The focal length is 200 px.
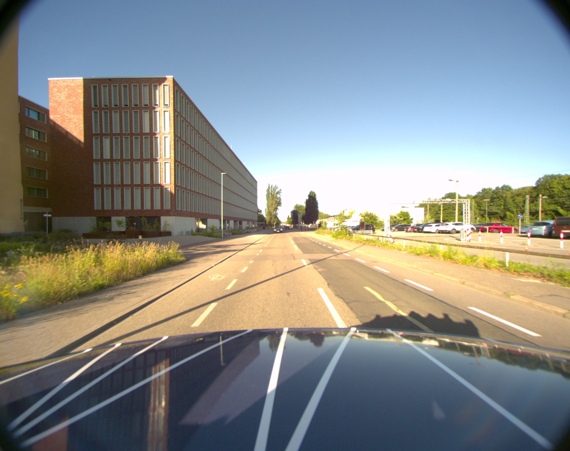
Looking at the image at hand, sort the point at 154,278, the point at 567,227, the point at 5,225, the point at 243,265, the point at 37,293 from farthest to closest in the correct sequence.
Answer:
the point at 5,225
the point at 567,227
the point at 243,265
the point at 154,278
the point at 37,293

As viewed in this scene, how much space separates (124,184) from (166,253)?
24.4 meters

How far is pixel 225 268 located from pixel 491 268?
9738 mm

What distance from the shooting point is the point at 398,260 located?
974 centimetres

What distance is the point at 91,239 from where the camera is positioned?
21.3 m

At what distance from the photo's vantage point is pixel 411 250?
40.3 feet

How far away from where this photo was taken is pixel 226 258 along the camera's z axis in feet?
36.9

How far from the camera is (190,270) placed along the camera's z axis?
8181 millimetres

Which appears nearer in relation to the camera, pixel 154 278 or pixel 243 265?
pixel 154 278

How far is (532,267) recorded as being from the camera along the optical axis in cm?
756

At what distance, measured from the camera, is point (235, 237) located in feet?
93.7

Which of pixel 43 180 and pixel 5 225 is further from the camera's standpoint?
pixel 43 180

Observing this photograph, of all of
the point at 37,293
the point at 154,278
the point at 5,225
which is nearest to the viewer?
the point at 37,293

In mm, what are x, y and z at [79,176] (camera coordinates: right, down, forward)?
(-27709, -6906, 26836)

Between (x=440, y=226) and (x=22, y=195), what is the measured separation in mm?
47958

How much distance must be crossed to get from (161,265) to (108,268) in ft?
6.73

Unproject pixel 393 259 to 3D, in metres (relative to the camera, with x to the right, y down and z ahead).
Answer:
(5.39, 1.61, 10.05)

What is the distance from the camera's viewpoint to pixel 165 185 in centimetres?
2651

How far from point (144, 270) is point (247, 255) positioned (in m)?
5.75

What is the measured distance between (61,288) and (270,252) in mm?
9611

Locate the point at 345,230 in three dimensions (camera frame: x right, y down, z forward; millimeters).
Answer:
(7436, 332, 25118)

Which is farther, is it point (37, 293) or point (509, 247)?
point (509, 247)

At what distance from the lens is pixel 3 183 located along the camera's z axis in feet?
56.4
